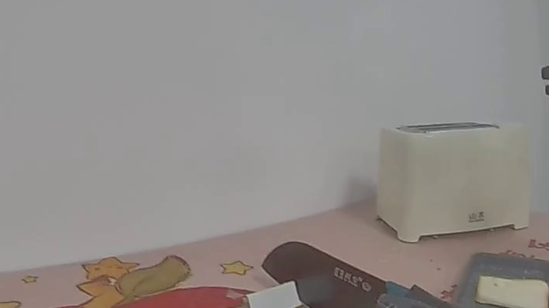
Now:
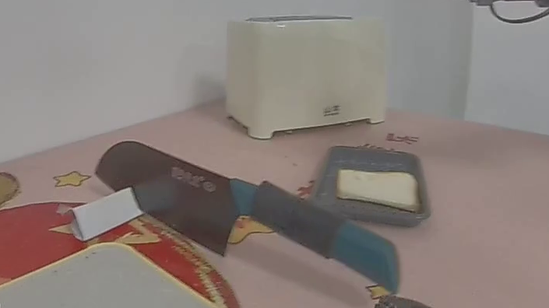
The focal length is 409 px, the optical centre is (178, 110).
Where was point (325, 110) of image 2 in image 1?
[470, 215]
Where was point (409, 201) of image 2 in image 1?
[542, 307]
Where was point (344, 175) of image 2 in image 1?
[484, 281]
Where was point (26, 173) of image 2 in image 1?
[195, 257]
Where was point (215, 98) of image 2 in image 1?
[364, 199]
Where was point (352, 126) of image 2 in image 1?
[496, 232]
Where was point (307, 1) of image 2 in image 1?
[454, 102]
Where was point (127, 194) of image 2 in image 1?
[290, 286]
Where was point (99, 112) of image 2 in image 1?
[259, 208]
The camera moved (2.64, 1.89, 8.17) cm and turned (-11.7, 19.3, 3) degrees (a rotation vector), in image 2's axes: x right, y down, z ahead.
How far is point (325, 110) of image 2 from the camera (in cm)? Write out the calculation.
Match in image 1: (470, 215)
Lens distortion: too large to triangulate
Depth ≈ 56.4 cm
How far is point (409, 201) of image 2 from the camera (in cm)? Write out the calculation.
Match in image 1: (542, 307)
Lens distortion: too large to triangulate
Depth ≈ 33.8 cm
